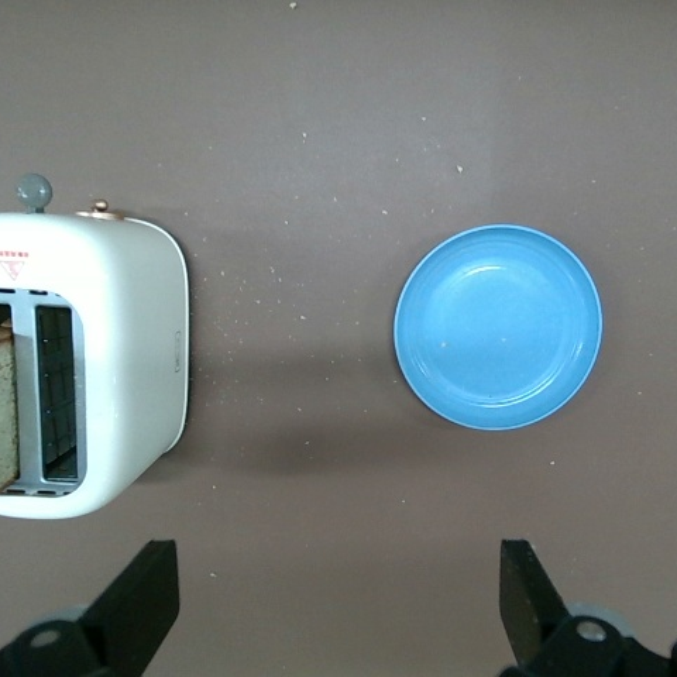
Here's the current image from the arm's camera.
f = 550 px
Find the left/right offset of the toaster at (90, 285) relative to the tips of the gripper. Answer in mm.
left: 184

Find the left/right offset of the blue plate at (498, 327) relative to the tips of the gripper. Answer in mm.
right: 130

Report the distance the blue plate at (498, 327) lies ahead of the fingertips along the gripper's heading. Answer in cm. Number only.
38

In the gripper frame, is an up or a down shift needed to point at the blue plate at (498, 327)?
up

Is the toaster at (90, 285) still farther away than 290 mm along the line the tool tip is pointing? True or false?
false

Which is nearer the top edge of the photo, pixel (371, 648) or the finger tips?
the finger tips

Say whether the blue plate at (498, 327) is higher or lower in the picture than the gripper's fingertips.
higher

